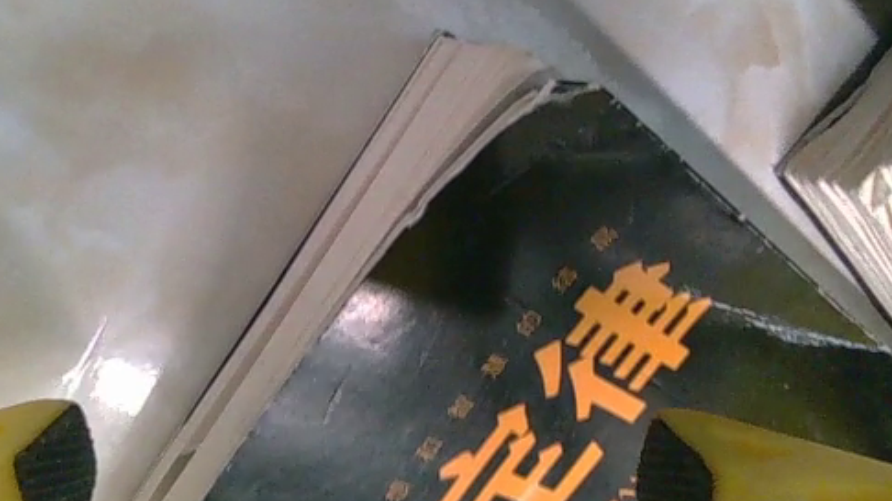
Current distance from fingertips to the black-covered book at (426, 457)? 2 cm
